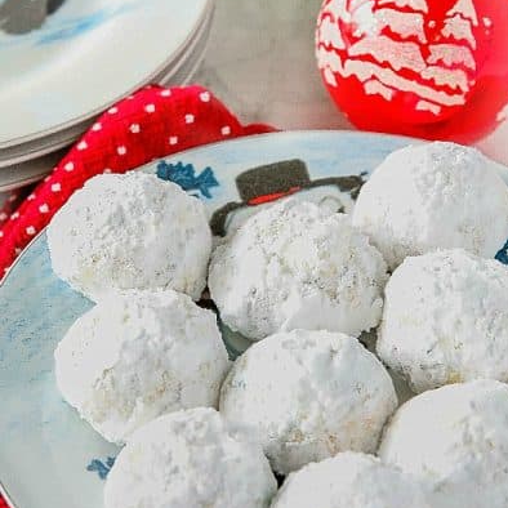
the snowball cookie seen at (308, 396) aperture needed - 4.3 cm
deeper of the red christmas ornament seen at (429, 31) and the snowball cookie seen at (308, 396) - The red christmas ornament
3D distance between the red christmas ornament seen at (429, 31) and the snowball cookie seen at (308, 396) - 14.0 cm
